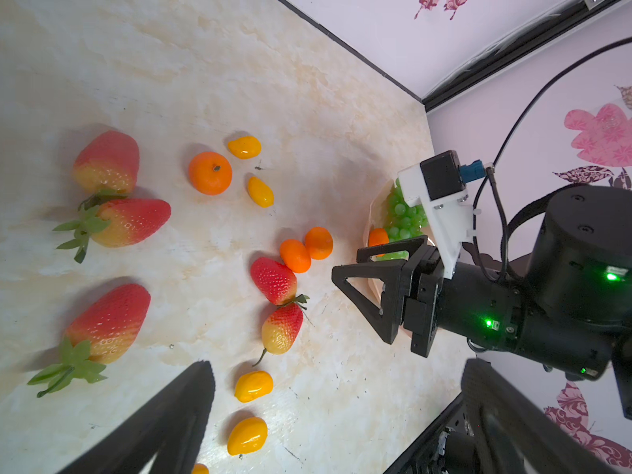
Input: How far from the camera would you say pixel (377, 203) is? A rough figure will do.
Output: ~43 centimetres
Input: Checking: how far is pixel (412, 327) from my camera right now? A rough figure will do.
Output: ~20 centimetres
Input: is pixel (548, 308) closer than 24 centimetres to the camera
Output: yes
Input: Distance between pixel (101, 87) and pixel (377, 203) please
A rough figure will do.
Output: ~36 centimetres
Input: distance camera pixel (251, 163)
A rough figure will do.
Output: ~34 centimetres
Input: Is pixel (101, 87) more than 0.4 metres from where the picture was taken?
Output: no
